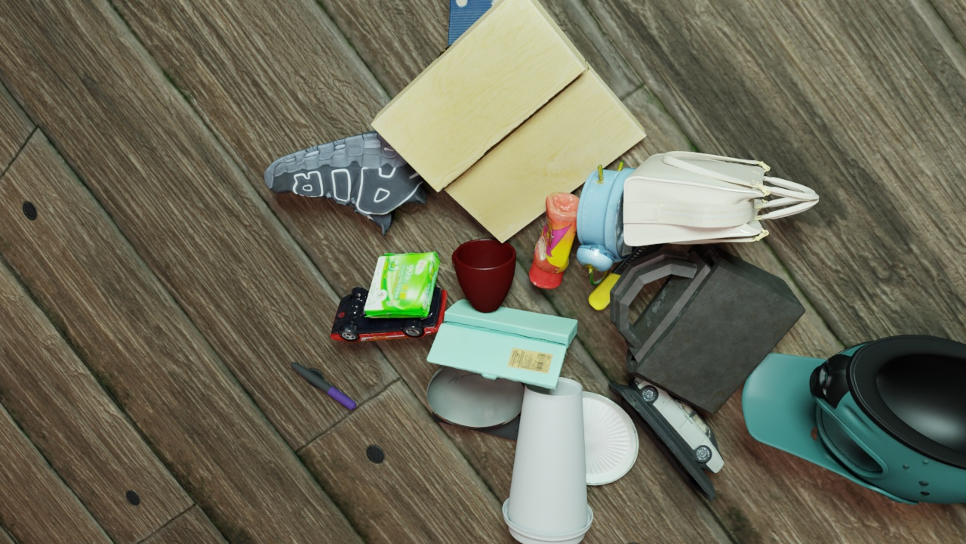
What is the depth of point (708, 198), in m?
0.744
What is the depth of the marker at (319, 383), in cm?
117.4
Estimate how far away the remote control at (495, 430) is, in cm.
109.2
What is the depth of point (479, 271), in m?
0.952
